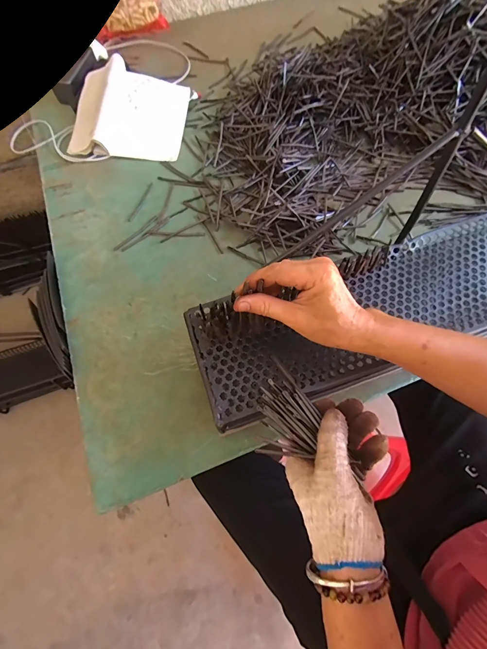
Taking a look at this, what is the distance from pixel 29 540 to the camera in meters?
0.88

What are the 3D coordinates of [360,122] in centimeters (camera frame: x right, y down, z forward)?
(23.9, -41.3, 62.3)

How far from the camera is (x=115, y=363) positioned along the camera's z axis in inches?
17.01

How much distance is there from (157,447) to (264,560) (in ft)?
0.75

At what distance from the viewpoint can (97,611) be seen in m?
0.77

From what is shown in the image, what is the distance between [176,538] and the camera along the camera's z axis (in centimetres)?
84.4

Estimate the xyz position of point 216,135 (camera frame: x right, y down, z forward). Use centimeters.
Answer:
(-5.6, -39.5, 63.6)

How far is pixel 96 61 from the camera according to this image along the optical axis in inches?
28.11

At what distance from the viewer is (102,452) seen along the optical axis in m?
0.38

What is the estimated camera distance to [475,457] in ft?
1.32

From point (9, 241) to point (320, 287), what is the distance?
1141 millimetres

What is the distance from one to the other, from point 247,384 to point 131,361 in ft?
0.64

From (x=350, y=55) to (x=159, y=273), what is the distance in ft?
2.16

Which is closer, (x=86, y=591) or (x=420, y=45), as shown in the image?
(x=420, y=45)

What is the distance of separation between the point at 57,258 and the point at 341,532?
21.76 inches

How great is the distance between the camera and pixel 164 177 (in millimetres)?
592

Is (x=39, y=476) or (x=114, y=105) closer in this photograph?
(x=114, y=105)

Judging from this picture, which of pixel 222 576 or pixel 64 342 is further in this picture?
pixel 222 576

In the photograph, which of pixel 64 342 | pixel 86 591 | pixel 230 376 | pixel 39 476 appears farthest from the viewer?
pixel 39 476

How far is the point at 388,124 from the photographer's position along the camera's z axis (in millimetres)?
602

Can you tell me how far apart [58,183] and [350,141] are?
0.58 meters

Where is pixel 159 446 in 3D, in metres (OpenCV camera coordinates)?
(-0.105, 0.153, 0.381)

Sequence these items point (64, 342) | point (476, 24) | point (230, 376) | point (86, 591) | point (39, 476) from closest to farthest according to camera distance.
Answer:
point (230, 376)
point (64, 342)
point (476, 24)
point (86, 591)
point (39, 476)
